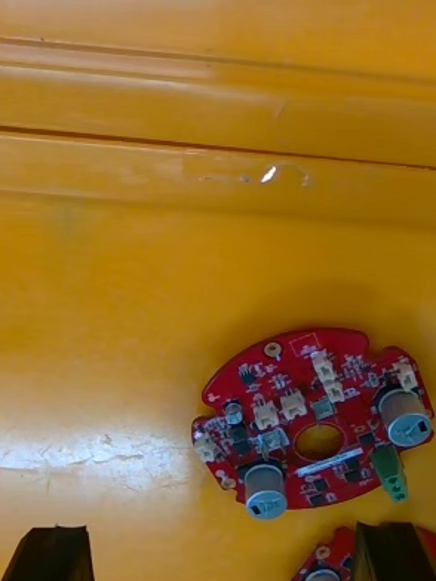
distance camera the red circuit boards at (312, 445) approximately 23.8 centimeters
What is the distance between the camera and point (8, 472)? approximately 25.6 centimeters
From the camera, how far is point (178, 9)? approximately 18.7 centimeters
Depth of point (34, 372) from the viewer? approximately 23.7 centimeters
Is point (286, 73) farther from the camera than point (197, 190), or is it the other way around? point (286, 73)
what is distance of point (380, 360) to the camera approximately 21.5 centimeters
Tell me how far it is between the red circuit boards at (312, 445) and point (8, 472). approximately 13.1 centimeters
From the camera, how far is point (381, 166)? approximately 13.9 centimeters
